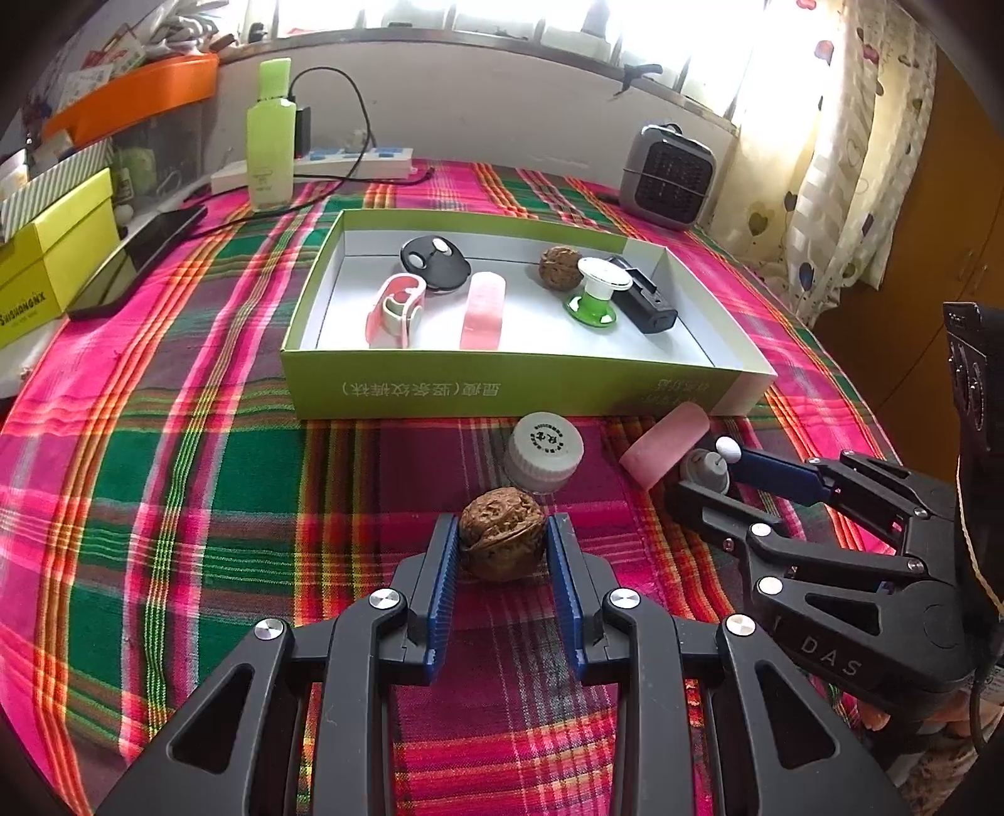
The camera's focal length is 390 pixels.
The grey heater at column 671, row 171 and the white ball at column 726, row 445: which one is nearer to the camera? the white ball
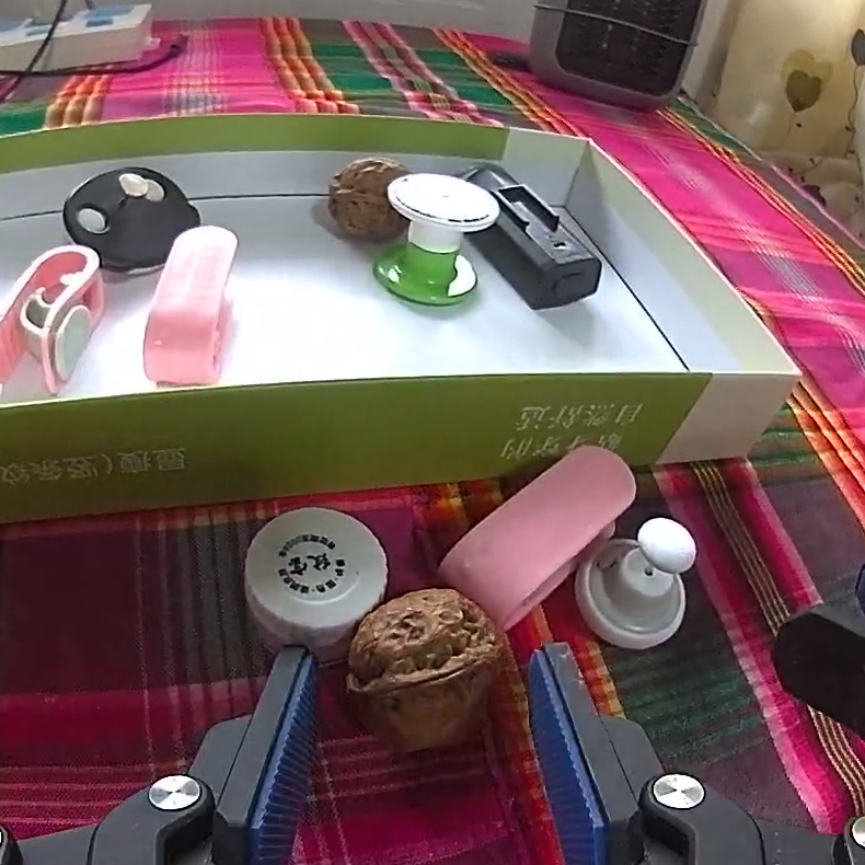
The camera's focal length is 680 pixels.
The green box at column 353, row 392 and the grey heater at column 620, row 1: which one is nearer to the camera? the green box
